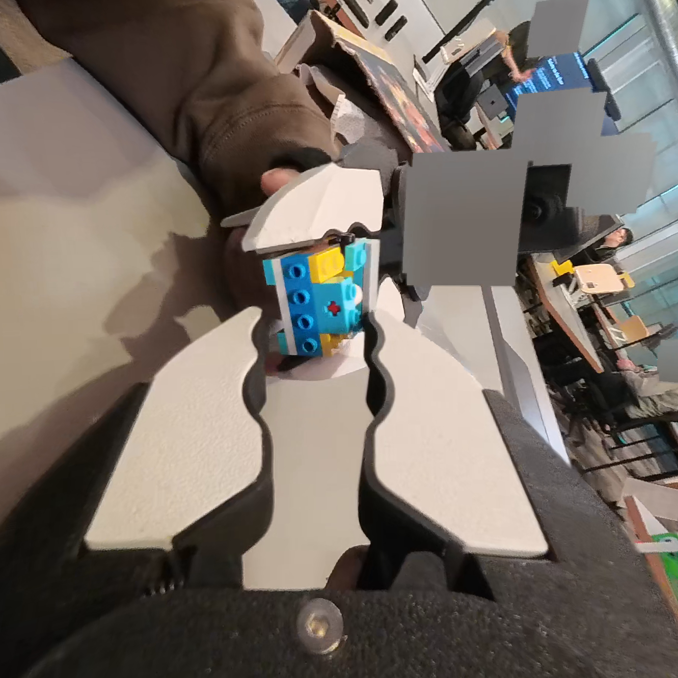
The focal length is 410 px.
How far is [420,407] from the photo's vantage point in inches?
3.53

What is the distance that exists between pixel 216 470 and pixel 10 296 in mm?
156

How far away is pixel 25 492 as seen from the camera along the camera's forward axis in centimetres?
14.1

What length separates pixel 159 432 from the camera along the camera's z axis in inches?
3.10

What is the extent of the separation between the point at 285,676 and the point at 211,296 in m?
0.228

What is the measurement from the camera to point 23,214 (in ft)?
0.608

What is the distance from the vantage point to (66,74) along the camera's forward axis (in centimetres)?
24.3

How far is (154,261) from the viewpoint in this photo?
23.1 cm

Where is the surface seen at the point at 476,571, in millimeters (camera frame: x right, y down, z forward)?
(20, 35, 63)

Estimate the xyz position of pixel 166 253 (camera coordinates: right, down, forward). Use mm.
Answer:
(-104, -51, 240)

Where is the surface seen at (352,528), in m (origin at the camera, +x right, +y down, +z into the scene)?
(0.007, 0.117, 0.253)

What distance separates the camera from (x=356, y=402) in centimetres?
31.5

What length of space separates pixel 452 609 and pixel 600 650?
2.0 cm

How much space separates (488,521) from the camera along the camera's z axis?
6.8cm

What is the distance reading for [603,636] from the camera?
0.055 meters
